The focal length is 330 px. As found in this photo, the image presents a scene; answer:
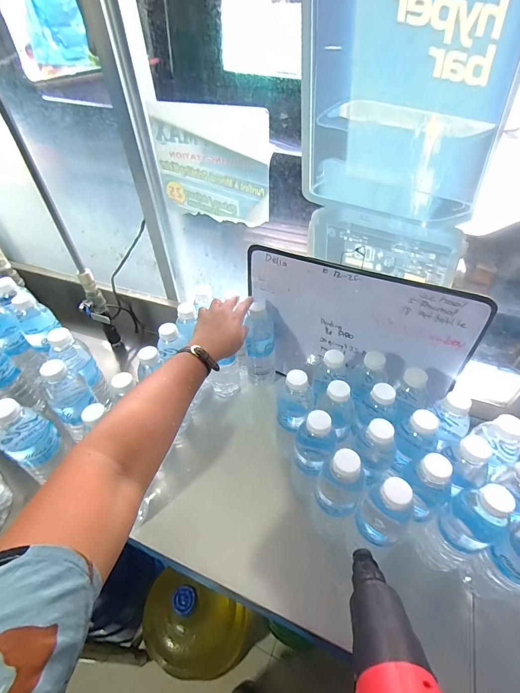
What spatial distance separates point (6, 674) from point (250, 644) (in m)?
1.14

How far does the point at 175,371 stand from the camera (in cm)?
41.0

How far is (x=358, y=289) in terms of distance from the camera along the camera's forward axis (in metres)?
0.54

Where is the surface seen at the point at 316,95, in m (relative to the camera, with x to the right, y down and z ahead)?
(0.071, -0.314, 0.418)

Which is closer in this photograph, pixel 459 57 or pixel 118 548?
pixel 118 548

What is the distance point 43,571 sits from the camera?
202mm

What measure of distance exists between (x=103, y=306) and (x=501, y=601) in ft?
2.73

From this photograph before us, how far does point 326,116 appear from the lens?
0.43m

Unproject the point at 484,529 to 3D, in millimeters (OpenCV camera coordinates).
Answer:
(271, 221, 404)

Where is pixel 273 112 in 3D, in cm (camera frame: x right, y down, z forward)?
(1.8, -31.3, 44.6)

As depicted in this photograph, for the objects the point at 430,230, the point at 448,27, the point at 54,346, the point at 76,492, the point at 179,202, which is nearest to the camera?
the point at 76,492

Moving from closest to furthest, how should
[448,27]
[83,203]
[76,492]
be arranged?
1. [76,492]
2. [448,27]
3. [83,203]

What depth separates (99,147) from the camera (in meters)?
0.65

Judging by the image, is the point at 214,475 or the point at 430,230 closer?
the point at 430,230

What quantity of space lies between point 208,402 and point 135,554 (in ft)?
1.62

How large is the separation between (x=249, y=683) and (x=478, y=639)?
857mm

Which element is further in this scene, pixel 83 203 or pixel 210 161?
pixel 83 203

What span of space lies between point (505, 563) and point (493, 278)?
1.73 meters

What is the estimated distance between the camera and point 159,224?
64.1 cm

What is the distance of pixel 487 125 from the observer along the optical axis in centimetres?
37.2

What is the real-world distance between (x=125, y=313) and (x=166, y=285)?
0.13m

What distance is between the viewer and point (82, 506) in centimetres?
26.2

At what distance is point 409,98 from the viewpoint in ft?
1.26
